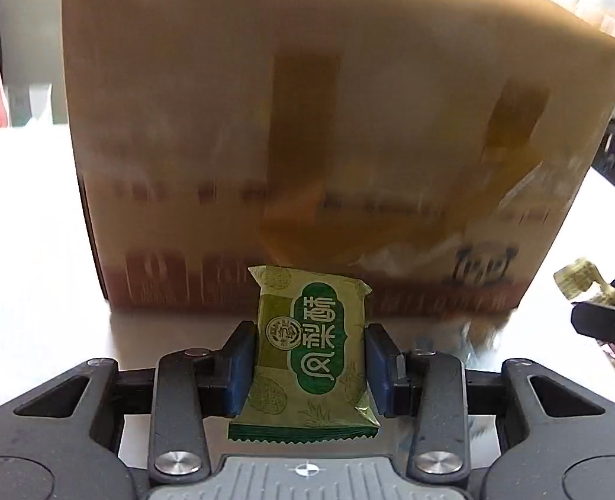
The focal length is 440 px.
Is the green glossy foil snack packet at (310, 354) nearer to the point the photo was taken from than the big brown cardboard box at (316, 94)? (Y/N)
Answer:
Y
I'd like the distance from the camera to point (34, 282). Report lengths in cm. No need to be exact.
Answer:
Close to 27 centimeters.
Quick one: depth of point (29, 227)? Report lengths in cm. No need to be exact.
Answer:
Close to 31 centimeters.
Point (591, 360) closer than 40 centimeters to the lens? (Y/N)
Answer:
Y
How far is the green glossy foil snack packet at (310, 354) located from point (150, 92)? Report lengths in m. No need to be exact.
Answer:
0.13 meters
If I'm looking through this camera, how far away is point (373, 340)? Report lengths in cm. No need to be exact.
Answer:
Roughly 13 centimeters.
